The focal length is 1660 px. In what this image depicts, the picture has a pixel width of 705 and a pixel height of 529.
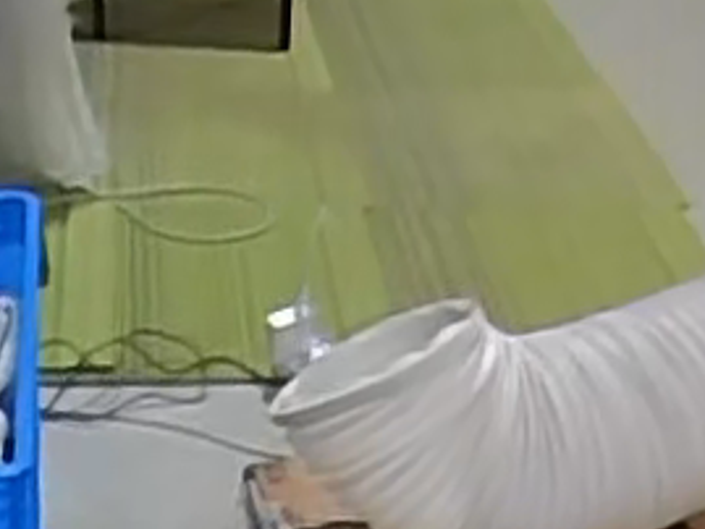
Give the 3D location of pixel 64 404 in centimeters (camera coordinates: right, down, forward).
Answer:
(-37.1, 18.0, 211.7)

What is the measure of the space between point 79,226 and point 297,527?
4.753 ft

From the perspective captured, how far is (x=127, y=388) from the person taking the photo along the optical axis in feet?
7.020

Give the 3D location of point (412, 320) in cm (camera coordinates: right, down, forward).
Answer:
(3.8, 3.6, 107.1)

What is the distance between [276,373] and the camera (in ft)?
7.175

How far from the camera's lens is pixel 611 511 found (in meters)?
1.048

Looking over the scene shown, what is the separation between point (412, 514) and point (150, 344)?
121.7 cm

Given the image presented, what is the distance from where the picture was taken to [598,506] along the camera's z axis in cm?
104.0

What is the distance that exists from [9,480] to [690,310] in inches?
26.84

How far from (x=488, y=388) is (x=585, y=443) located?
7.5cm

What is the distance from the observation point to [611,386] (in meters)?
1.024

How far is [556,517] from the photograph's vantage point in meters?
1.031

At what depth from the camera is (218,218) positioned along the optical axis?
2593 mm

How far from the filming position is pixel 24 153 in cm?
283.2

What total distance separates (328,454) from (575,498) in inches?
6.04

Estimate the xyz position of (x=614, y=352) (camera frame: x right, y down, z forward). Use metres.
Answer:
(0.163, 0.055, 1.049)

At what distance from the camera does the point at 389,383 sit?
38.89 inches

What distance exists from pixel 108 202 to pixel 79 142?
14.30 inches
